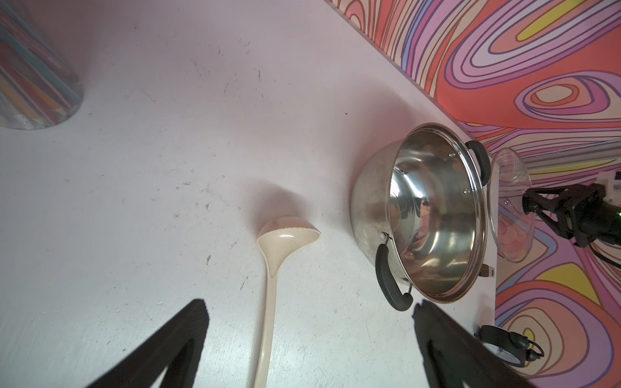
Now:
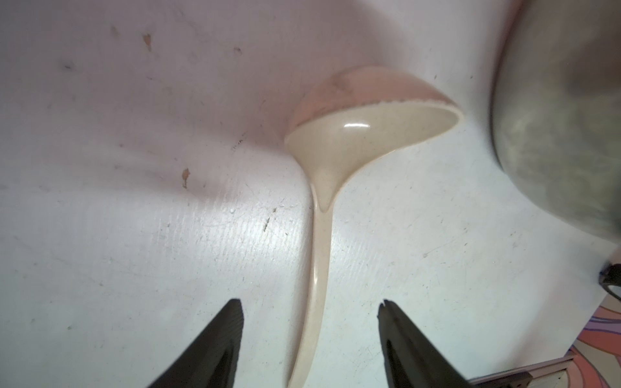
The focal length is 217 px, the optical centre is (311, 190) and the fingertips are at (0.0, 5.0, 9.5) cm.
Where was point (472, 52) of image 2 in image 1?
[337, 203]
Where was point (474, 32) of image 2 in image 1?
[336, 196]
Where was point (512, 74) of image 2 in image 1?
[352, 212]
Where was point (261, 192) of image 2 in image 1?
[241, 267]
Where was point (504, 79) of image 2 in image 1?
[352, 213]
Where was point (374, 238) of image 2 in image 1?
[302, 297]
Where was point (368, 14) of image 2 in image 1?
[290, 193]
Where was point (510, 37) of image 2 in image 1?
[351, 198]
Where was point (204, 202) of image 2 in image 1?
[214, 272]
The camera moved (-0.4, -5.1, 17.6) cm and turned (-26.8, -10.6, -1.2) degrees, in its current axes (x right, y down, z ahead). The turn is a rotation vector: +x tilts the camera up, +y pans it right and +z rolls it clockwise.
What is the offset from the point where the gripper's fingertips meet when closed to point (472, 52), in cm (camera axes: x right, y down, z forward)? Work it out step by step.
Match in image 1: (337, 203)
Lens distortion: small
With the camera's turn undone = (337, 203) rotated by (26.8, 10.6, 1.2) degrees = (385, 95)
Parallax in x = 385 - 472 = -87 px
Pixels from centre = 385 - 311 = 74 px
Depth = (focal length * move right - pixels from centre * move ahead) / parallax = (217 * (-0.4) - 74 * 17.6) / (-87) = (-86.8 - 1302.4) / (-87) = -1389.2 / (-87) = 16.0 cm
Right of the camera: about 11.9 cm
Down from the camera: about -9.6 cm
Offset = (right, down, depth) - fingertips = (11.9, -9.6, 16.0) - (0.0, 5.0, 9.5) = (11.9, -14.6, 6.5) cm
Would the fingertips close on that exact spot? no
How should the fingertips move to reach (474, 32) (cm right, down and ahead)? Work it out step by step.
Match in image 1: (336, 196)
Lens distortion: small
With the camera's turn undone = (336, 196) rotated by (26.8, 10.6, 1.2) degrees = (385, 86)
Parallax in x = 385 - 474 = -89 px
Pixels from centre = 385 - 311 = 74 px
Depth = (focal length * move right - pixels from centre * move ahead) / parallax = (217 * (-0.4) - 74 * 17.6) / (-89) = (-86.8 - 1302.4) / (-89) = -1389.2 / (-89) = 15.6 cm
Right of the camera: about 11.8 cm
Down from the camera: about -10.7 cm
Offset = (right, down, depth) - fingertips = (11.8, -10.7, 15.6) - (0.0, 5.0, 9.5) = (11.8, -15.7, 6.1) cm
Would the fingertips close on that exact spot? no
